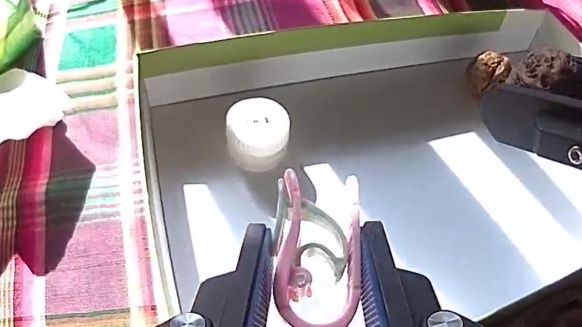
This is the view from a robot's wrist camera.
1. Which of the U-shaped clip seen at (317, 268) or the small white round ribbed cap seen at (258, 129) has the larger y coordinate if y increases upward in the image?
The small white round ribbed cap.
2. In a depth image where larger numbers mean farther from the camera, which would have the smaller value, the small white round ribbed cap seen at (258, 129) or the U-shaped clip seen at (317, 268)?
The U-shaped clip.
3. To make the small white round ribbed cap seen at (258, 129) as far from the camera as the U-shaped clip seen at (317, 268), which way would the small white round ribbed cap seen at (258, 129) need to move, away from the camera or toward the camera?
Toward the camera.
